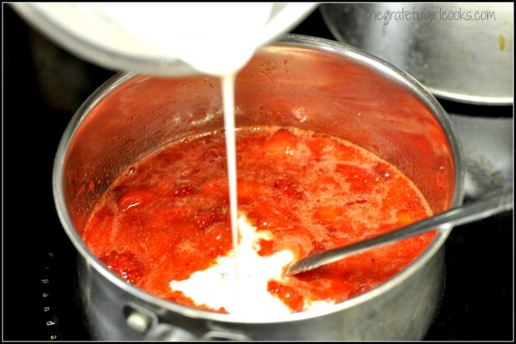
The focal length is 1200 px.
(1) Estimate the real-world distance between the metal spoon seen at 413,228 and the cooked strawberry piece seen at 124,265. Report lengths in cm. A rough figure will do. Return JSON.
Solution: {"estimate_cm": 15}
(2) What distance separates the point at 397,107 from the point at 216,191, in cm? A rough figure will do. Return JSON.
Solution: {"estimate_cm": 11}
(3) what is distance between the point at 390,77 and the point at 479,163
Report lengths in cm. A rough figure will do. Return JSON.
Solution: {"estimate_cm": 9}
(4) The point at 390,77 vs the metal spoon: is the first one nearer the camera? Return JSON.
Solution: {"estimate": false}
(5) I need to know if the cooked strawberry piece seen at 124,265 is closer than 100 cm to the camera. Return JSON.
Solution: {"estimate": true}
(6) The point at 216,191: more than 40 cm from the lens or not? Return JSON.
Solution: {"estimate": true}
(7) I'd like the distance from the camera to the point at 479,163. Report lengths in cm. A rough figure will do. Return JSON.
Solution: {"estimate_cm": 68}
